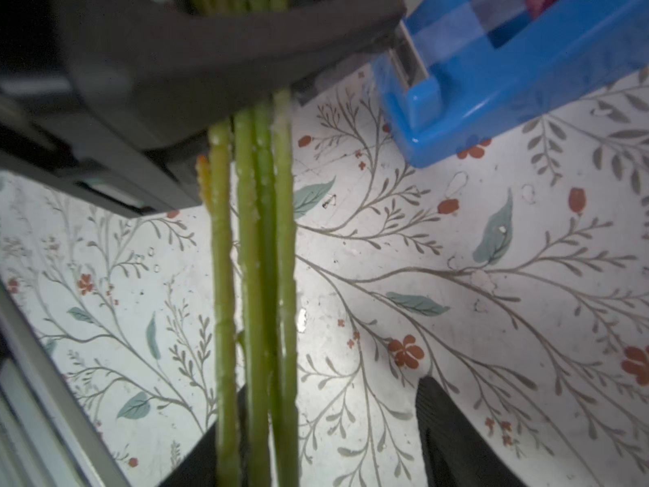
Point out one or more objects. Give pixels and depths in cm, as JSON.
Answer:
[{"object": "blue tape dispenser", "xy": [525, 76], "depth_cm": 8.5}]

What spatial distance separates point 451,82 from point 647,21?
0.184ft

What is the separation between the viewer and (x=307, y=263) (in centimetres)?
15.0

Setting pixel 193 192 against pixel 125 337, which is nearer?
pixel 193 192

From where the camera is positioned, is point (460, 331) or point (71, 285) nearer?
point (460, 331)

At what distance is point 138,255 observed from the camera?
0.650 ft

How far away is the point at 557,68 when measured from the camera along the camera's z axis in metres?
0.08

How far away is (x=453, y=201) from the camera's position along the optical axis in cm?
12.3

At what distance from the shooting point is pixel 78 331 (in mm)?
218

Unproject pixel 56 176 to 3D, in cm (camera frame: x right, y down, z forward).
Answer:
(-6.3, -1.5, 6.9)

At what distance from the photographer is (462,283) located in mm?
120

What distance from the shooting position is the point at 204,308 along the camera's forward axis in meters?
0.17

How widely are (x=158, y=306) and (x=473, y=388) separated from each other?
0.19m

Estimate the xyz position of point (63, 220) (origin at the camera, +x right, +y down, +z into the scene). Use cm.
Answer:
(-20.7, -1.8, 23.1)

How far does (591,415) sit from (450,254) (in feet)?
0.26

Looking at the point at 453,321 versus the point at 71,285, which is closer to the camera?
the point at 453,321

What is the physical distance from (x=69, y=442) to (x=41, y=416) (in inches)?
1.48

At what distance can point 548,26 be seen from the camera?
81 mm
